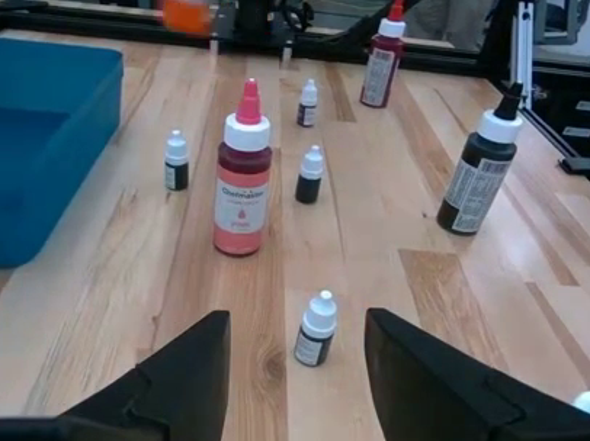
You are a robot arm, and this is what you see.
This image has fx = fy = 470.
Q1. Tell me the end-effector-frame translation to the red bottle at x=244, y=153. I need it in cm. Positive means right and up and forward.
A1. [-2.0, 1.4, 19.4]

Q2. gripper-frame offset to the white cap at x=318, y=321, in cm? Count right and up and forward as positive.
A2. [2.1, -6.5, 12.7]

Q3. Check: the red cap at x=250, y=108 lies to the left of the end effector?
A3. yes

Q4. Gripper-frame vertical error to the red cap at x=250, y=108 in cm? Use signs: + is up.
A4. 4.0

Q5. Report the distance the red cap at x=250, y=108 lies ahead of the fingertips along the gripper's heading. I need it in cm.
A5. 19.8

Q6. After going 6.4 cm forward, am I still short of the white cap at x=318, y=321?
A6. yes

